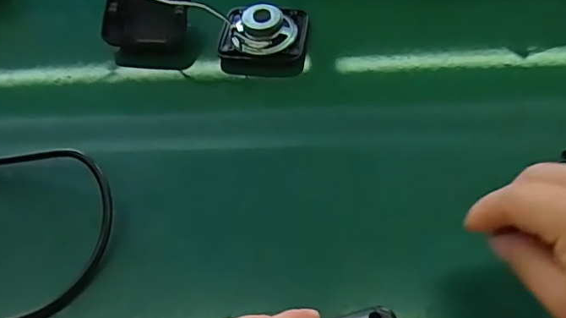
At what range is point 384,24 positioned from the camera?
774mm

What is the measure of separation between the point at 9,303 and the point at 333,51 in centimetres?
57.3

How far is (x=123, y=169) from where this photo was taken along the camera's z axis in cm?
36.3

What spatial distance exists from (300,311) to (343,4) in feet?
1.912

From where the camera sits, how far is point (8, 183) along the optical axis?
378 millimetres

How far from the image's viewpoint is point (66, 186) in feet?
1.260

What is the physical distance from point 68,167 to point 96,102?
2.70 inches

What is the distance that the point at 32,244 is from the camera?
14.18 inches

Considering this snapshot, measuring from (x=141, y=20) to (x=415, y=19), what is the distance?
444 mm

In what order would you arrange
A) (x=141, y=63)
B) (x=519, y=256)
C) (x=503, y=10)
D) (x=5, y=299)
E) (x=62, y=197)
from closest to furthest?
(x=519, y=256)
(x=5, y=299)
(x=62, y=197)
(x=141, y=63)
(x=503, y=10)

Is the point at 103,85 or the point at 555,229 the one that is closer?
the point at 555,229

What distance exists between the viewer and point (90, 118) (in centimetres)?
42.5

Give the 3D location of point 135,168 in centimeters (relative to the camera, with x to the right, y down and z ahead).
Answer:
(-10.4, 0.7, 36.7)

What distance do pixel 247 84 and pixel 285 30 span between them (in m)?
0.057

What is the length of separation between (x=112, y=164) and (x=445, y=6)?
0.572 metres

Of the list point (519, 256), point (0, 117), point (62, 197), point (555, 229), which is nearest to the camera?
point (555, 229)

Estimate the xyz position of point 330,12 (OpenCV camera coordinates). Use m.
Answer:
(0.071, -0.216, 0.769)

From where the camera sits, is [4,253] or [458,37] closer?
[4,253]

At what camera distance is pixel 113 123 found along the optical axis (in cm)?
42.4

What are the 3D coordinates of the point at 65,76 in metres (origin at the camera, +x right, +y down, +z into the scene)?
(-0.185, -0.070, 0.447)

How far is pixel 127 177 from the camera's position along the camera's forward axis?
360 mm

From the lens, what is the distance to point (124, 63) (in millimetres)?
469
